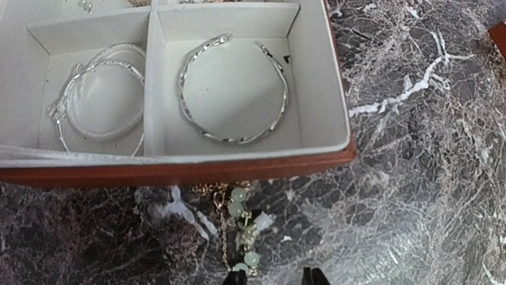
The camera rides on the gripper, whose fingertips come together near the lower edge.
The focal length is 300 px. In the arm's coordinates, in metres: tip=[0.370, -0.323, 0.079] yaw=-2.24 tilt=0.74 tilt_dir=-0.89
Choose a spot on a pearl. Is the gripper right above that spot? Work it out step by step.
Pearl: pixel (252, 257)
Going straight down, the gripper lands at: (252, 257)
Offset right in the picture ≈ 0.000 m
Offset up in the picture ≈ 0.000 m
Picture right, in the arm's axes = (cos(yaw), sin(yaw)) = (cos(-2.24), sin(-2.24)) = (-0.620, -0.784)
Picture up, in the arm's axes = (-sin(yaw), cos(yaw)) = (0.784, -0.620)
Move = offset right * picture right + offset up * picture up = 0.000 * (-0.620, -0.784) + 0.000 * (0.784, -0.620) = (0.000, 0.000) m
Target = tip + move = (0.370, -0.323) + (0.000, 0.000) = (0.370, -0.323) m
Length of the move = sqrt(0.000^2 + 0.000^2) = 0.000 m
Lined up (within 0.02 m)? 0.000 < 0.02, so yes
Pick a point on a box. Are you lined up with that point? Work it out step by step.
Box: pixel (48, 34)
Going straight down, the gripper lands at: (252, 257)
Offset right in the picture ≈ -0.127 m
Offset up in the picture ≈ 0.115 m
Picture right, in the arm's axes = (cos(yaw), sin(yaw)) = (cos(-2.24), sin(-2.24)) = (-0.620, -0.784)
Picture up, in the arm's axes = (-sin(yaw), cos(yaw)) = (0.784, -0.620)
Move = offset right * picture right + offset up * picture up = -0.127 * (-0.620, -0.784) + 0.115 * (0.784, -0.620) = (0.169, 0.028) m
Target = tip + move = (0.370, -0.323) + (0.169, 0.028) = (0.539, -0.295) m
Length of the move = sqrt(0.169^2 + 0.028^2) = 0.171 m
Lined up (within 0.02 m)? 0.171 >= 0.02, so no
